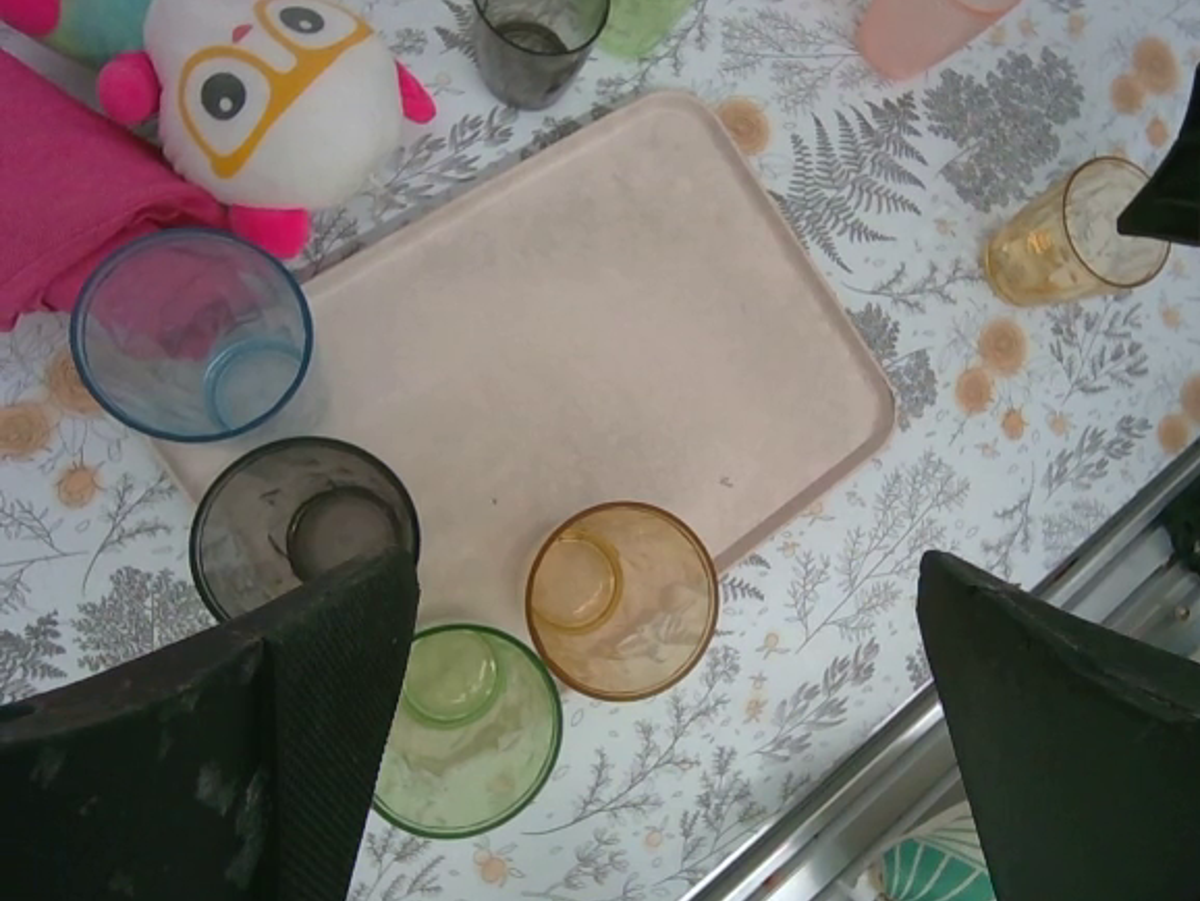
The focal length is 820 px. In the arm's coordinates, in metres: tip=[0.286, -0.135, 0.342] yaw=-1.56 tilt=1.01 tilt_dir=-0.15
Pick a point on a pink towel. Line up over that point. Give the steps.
Pink towel: at (86, 189)
Where the gripper would land: (522, 560)
Offset right in the image ~ -0.208 m
Offset up in the image ~ 0.166 m
Image right, in the arm's axes = (cos(yaw), sin(yaw)) = (cos(-1.56), sin(-1.56)) = (0.011, -1.000)
Image up, in the arm's axes = (-sin(yaw), cos(yaw)) = (1.000, 0.011)
Move = offset right * image right + offset up * image up = -0.208 * (0.011, -1.000) + 0.166 * (1.000, 0.011) = (0.164, 0.210) m
New position = tip + move = (0.286, -0.135) + (0.164, 0.210) = (0.450, 0.075) m
Length of the move = sqrt(0.164**2 + 0.210**2) = 0.266 m
Lined up already (within 0.02 m)? 0.266 >= 0.02, so no
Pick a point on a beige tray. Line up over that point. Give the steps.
Beige tray: at (611, 324)
Where the gripper would land: (522, 560)
Offset right in the image ~ 0.050 m
Offset up in the image ~ 0.142 m
Image right, in the arm's axes = (cos(yaw), sin(yaw)) = (cos(-1.56), sin(-1.56)) = (0.011, -1.000)
Image up, in the arm's axes = (-sin(yaw), cos(yaw)) = (1.000, 0.011)
Move = offset right * image right + offset up * image up = 0.050 * (0.011, -1.000) + 0.142 * (1.000, 0.011) = (0.143, -0.048) m
New position = tip + move = (0.286, -0.135) + (0.143, -0.048) = (0.429, -0.183) m
Length of the move = sqrt(0.143**2 + (-0.048)**2) = 0.151 m
Lined up already (within 0.02 m)? 0.151 >= 0.02, so no
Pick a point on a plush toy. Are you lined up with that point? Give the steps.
Plush toy: at (279, 96)
Where the gripper would land: (522, 560)
Offset right in the image ~ -0.127 m
Offset up in the image ~ 0.215 m
Image right, in the arm's axes = (cos(yaw), sin(yaw)) = (cos(-1.56), sin(-1.56)) = (0.011, -1.000)
Image up, in the arm's axes = (-sin(yaw), cos(yaw)) = (1.000, 0.011)
Move = offset right * image right + offset up * image up = -0.127 * (0.011, -1.000) + 0.215 * (1.000, 0.011) = (0.214, 0.129) m
New position = tip + move = (0.286, -0.135) + (0.214, 0.129) = (0.500, -0.006) m
Length of the move = sqrt(0.214**2 + 0.129**2) = 0.250 m
Lined up (within 0.02 m)? 0.250 >= 0.02, so no
